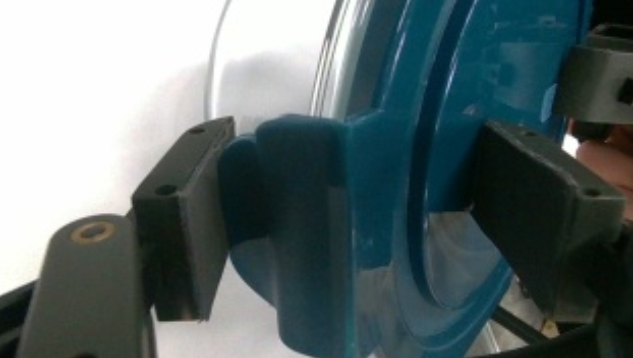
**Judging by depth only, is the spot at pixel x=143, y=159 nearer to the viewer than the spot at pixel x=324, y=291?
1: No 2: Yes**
1: No

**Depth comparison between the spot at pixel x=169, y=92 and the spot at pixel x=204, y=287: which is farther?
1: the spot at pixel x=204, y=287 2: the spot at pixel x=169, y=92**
2: the spot at pixel x=169, y=92

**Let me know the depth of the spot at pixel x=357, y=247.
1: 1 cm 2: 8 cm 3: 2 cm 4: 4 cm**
2: 8 cm

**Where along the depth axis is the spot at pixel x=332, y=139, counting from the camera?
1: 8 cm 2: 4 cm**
1: 8 cm

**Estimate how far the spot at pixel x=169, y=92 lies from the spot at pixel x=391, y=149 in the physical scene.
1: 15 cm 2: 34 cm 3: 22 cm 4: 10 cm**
4: 10 cm

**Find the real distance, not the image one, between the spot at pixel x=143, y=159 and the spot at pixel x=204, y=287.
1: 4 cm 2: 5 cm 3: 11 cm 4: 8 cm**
4: 8 cm

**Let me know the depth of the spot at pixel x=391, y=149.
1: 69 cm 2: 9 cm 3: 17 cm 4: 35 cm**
2: 9 cm

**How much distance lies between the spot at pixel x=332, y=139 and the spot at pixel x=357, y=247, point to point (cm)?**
2 cm

